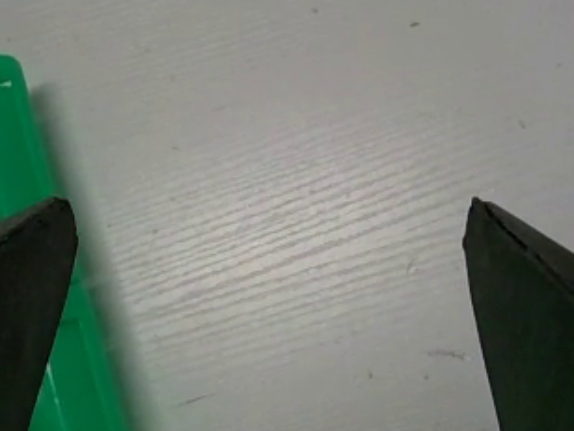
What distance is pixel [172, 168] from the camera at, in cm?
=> Around 36.5 cm.
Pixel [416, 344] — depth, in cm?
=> Close to 33.2 cm.
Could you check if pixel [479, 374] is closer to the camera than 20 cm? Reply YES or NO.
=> NO.
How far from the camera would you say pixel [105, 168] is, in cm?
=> The depth is 37.0 cm.
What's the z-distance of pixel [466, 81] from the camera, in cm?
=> 35.4 cm, roughly.
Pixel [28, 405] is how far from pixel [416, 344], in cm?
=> 22.8 cm or so.
